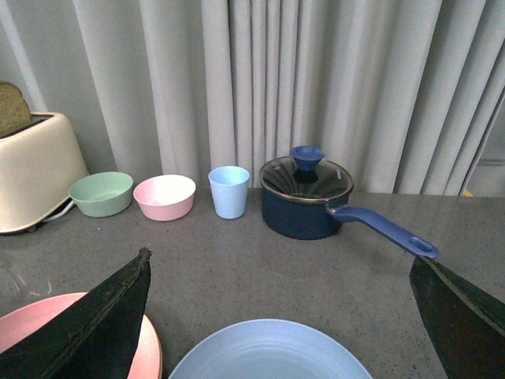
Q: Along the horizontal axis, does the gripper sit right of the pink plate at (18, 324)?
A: yes
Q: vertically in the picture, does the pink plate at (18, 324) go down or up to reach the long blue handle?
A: up
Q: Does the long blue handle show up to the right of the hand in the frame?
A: yes
